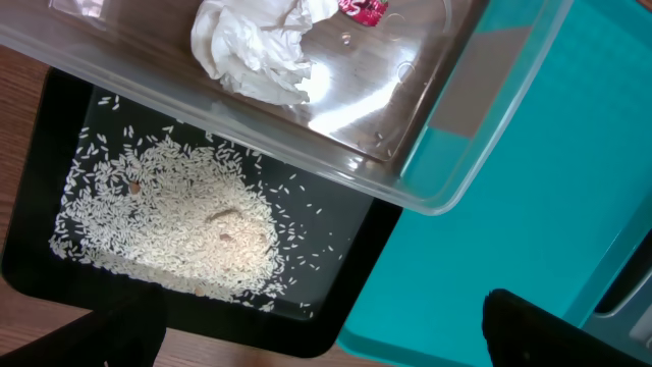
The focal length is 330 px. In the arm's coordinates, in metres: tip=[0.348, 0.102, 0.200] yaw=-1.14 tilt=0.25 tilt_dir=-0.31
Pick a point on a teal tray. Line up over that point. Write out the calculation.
Teal tray: pixel (540, 234)
Spot straight below the gripper: (286, 160)
Offset right in the image: about 0.276 m
Offset up in the image: about -0.088 m
Image right, in the arm's axes = (cos(yaw), sin(yaw)) = (cos(-1.14), sin(-1.14)) = (0.418, -0.909)
Image up, in the arm's axes = (-sin(yaw), cos(yaw)) = (0.909, 0.418)
Move = offset right * image right + offset up * image up = 0.276 * (0.418, -0.909) + (-0.088) * (0.909, 0.418) = (0.035, -0.288) m
Goal = tip + move = (0.348, 0.102) + (0.035, -0.288) = (0.383, -0.186) m
Length of the move = sqrt(0.035^2 + (-0.288)^2) = 0.290 m
Lined up before the move (within 0.02 m)? 0.290 >= 0.02, so no
